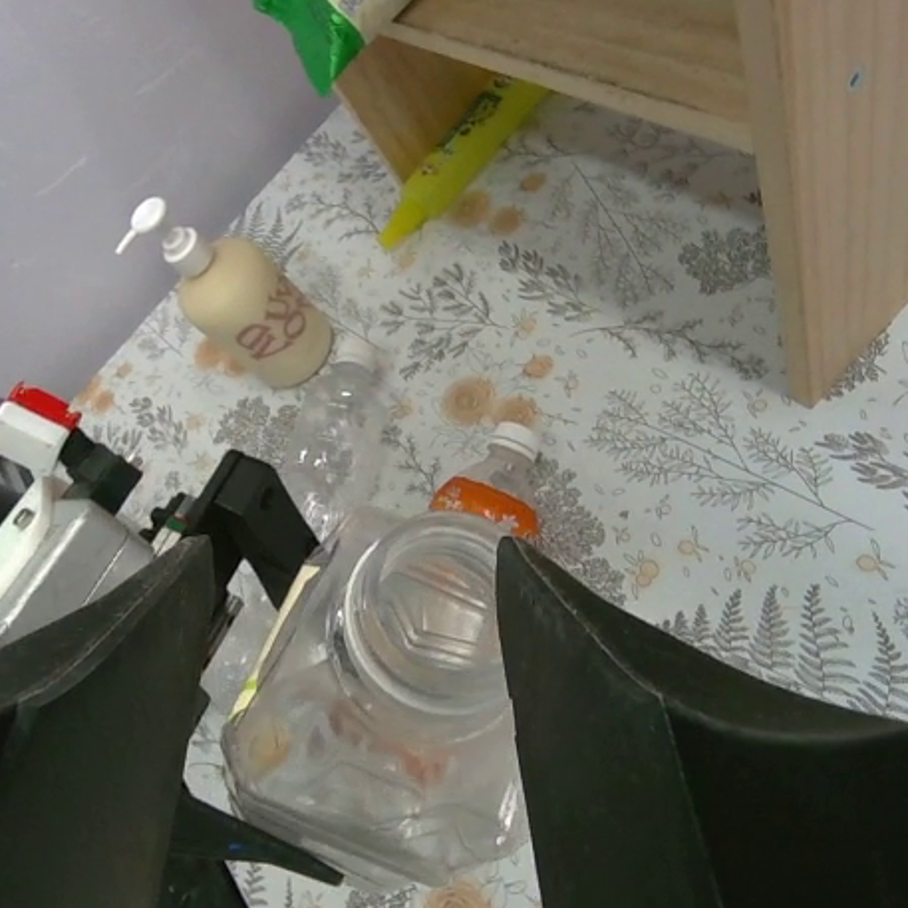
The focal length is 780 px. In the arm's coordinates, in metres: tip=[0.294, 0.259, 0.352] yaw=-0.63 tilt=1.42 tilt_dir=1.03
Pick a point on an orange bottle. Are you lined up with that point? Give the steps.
Orange bottle: at (493, 489)
Spot straight below the gripper: (676, 771)
Offset right in the picture ≈ -0.066 m
Offset up in the picture ≈ 0.157 m
Picture right, in the arm's axes = (cos(yaw), sin(yaw)) = (cos(-0.63), sin(-0.63)) = (0.808, -0.589)
Picture up, in the arm's axes = (-sin(yaw), cos(yaw)) = (0.589, 0.808)
Move = offset right × picture right + offset up × picture up = -0.066 × (0.808, -0.589) + 0.157 × (0.589, 0.808) = (0.039, 0.166) m
Target = tip + move = (0.294, 0.259) + (0.039, 0.166) = (0.333, 0.425) m
Length of the move = √(0.039² + 0.166²) = 0.171 m
Lined up (within 0.02 m)? 0.171 ≥ 0.02, so no
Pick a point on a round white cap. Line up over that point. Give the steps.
Round white cap: at (515, 436)
Spot straight below the gripper: (676, 771)
Offset right in the picture ≈ -0.053 m
Offset up in the picture ≈ 0.194 m
Picture right, in the arm's axes = (cos(yaw), sin(yaw)) = (cos(-0.63), sin(-0.63)) = (0.808, -0.589)
Picture up, in the arm's axes = (-sin(yaw), cos(yaw)) = (0.589, 0.808)
Move = offset right × picture right + offset up × picture up = -0.053 × (0.808, -0.589) + 0.194 × (0.589, 0.808) = (0.071, 0.188) m
Target = tip + move = (0.294, 0.259) + (0.071, 0.188) = (0.365, 0.447) m
Length of the move = √(0.071² + 0.188²) = 0.201 m
Lined up to begin with (within 0.02 m)? 0.201 ≥ 0.02, so no
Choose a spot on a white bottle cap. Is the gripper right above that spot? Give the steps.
White bottle cap: at (189, 255)
Spot straight below the gripper: (676, 771)
Offset right in the picture ≈ -0.239 m
Offset up in the picture ≈ 0.339 m
Picture right, in the arm's axes = (cos(yaw), sin(yaw)) = (cos(-0.63), sin(-0.63)) = (0.808, -0.589)
Picture up, in the arm's axes = (-sin(yaw), cos(yaw)) = (0.589, 0.808)
Move = offset right × picture right + offset up × picture up = -0.239 × (0.808, -0.589) + 0.339 × (0.589, 0.808) = (0.007, 0.415) m
Target = tip + move = (0.294, 0.259) + (0.007, 0.415) = (0.301, 0.674) m
Length of the move = √(0.007² + 0.415²) = 0.415 m
Lined up (within 0.02 m)? 0.415 ≥ 0.02, so no
